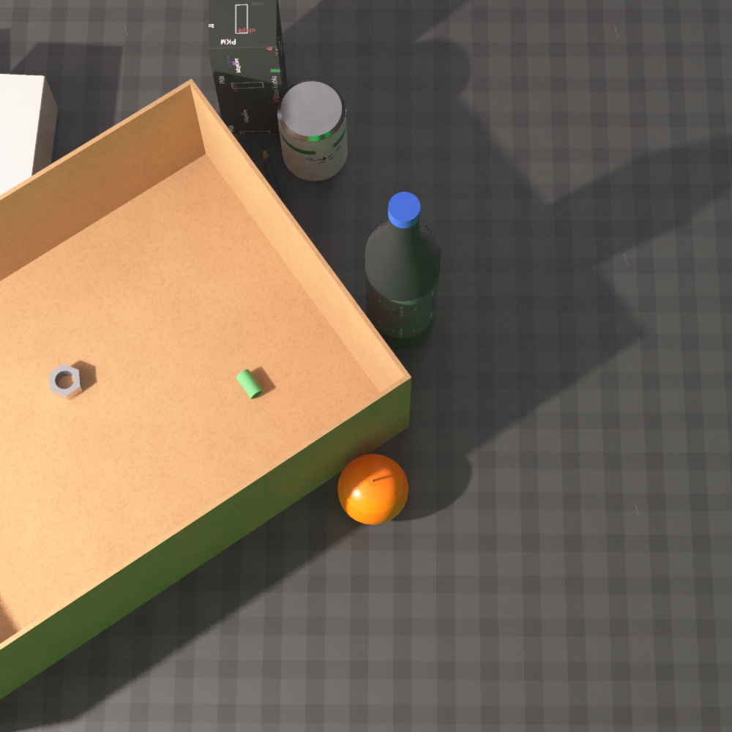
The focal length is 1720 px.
depth from camera for the nut near (58, 375)
Give it in m. Just the number.
1.86
Roughly how far is the cap near (249, 383) from the box near (247, 63) in the actual scene in m? Just the number.
0.34
Estimate the camera's range to point (167, 344). Give it in m. Just the number.
1.88
Would you say point (384, 52) sits under 1 meter away from the camera?
no
How far is the cap near (249, 383) from me, looking through this camera in m? Just the number.
1.85
